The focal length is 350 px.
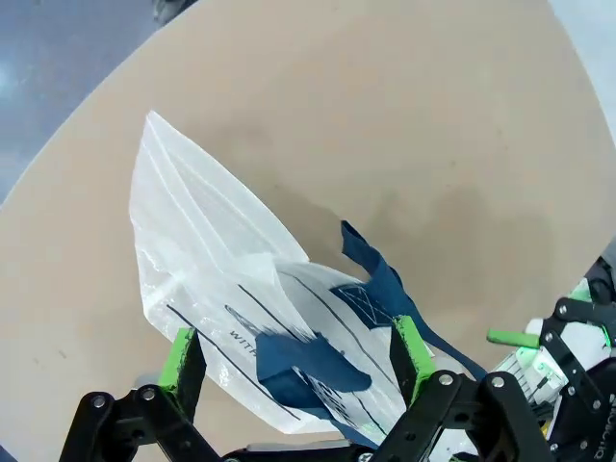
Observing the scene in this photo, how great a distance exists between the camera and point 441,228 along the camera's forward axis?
0.383m

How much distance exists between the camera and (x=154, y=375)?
0.371 m

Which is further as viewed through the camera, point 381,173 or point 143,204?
point 381,173

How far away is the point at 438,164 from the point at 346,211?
11.8 cm

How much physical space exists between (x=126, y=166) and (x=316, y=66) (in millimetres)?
222

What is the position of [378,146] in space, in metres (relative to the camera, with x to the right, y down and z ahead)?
(0.075, -0.094, 0.355)

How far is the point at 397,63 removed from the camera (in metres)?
0.337

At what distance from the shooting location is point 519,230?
399 mm

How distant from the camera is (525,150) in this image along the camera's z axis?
1.239 ft

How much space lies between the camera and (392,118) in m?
0.350

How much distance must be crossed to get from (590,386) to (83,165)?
48.0 cm

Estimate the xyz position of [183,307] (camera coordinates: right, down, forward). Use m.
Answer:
(-0.135, 0.078, 0.358)

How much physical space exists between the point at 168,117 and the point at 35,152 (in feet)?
4.093

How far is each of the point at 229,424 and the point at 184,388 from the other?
358 mm

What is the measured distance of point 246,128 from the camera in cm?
33.5

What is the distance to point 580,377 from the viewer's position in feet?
0.506

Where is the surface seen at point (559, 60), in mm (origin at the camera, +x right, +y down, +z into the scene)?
(358, -250, 357)

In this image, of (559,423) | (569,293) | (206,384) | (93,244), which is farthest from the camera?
(569,293)

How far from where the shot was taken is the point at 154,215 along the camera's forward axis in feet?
1.097

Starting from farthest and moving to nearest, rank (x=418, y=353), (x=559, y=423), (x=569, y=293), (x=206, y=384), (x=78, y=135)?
(x=569, y=293)
(x=206, y=384)
(x=78, y=135)
(x=559, y=423)
(x=418, y=353)

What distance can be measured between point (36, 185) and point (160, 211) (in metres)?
0.168

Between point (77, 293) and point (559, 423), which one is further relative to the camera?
point (77, 293)

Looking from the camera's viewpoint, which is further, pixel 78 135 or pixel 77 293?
pixel 77 293
